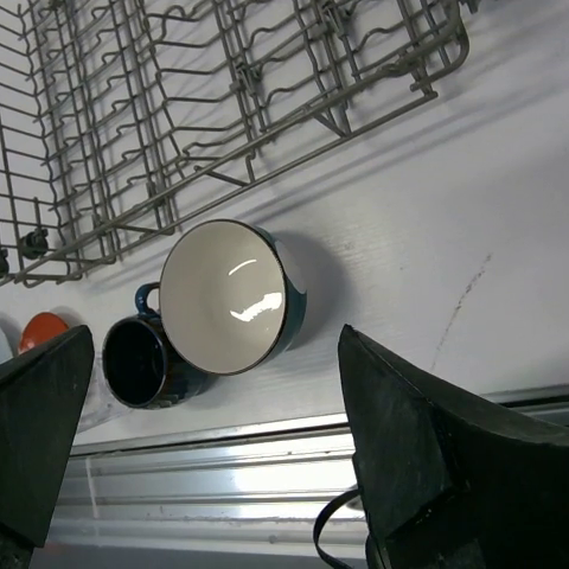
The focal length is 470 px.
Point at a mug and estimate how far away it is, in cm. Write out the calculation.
Position in the image: (147, 376)
Opposite edges: (124, 319), (170, 405)
Apparent size = sqrt((170 - 124)^2 + (405 - 319)^2) = 98 px
Physical size ≈ 8.0 cm
Distance from the camera = focal length * physical size / apparent size = 470 * 8.0 / 98 = 38.4 cm
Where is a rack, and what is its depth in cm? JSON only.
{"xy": [108, 107], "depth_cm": 49.4}
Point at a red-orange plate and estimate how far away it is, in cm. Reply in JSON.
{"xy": [45, 325], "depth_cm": 52.5}
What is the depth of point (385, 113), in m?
0.330
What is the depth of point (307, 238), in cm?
36.4
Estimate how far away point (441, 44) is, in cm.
30.4
